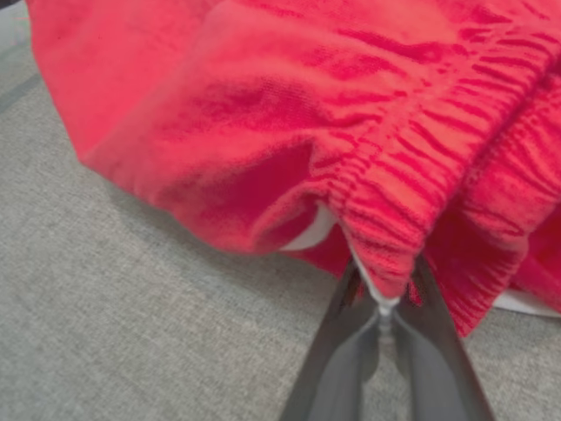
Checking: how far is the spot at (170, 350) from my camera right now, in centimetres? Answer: 13.4 cm
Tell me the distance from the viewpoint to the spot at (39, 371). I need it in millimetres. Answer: 145 mm
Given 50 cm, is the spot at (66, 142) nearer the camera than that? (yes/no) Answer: Yes
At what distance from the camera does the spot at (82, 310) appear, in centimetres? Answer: 15.3 cm
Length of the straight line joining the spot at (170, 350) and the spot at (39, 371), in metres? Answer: 0.044 m
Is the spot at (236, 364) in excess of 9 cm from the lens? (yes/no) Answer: Yes
